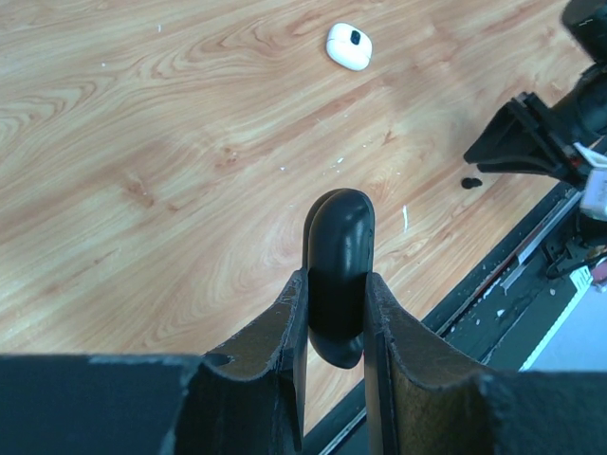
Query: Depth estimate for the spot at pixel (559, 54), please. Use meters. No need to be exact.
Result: 0.65 m
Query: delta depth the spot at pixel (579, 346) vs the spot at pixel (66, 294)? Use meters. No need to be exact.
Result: 0.23 m
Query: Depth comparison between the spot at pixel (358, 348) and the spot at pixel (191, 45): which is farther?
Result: the spot at pixel (191, 45)
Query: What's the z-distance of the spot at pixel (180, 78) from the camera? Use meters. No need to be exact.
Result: 0.41 m
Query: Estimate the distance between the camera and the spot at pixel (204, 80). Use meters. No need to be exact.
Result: 0.41 m
